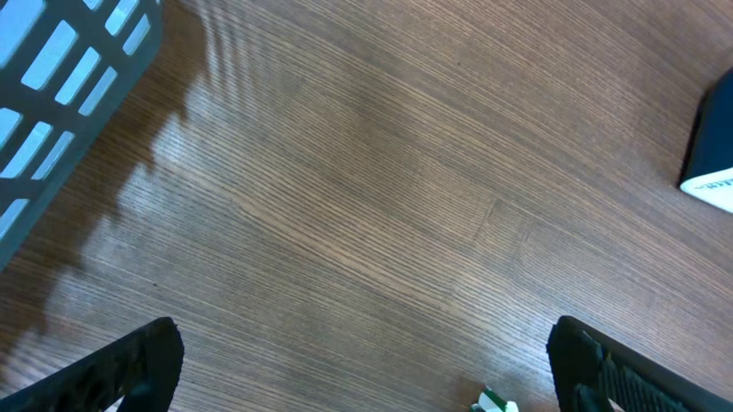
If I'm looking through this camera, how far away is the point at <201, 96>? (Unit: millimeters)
237 mm
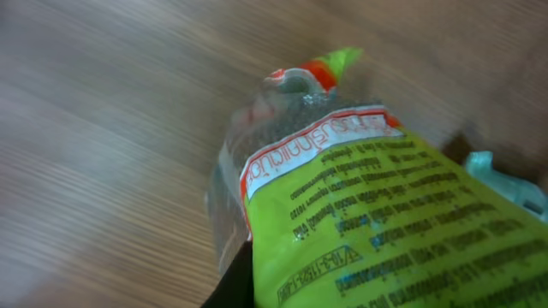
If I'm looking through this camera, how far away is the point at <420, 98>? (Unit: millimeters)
173 mm
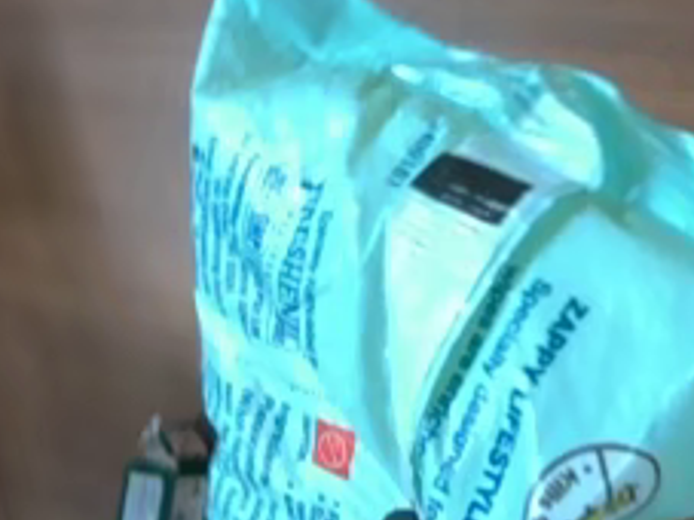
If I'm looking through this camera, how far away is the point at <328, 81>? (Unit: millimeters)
116 mm
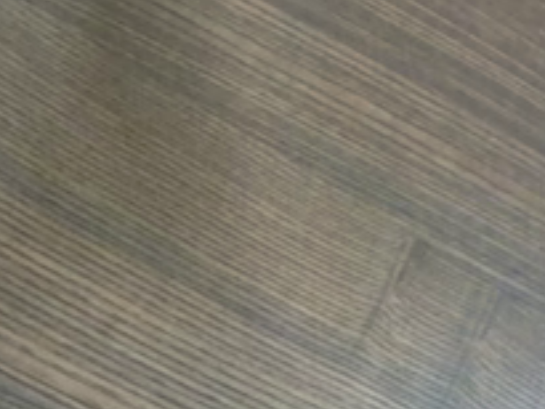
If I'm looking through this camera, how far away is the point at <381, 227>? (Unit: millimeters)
288 mm
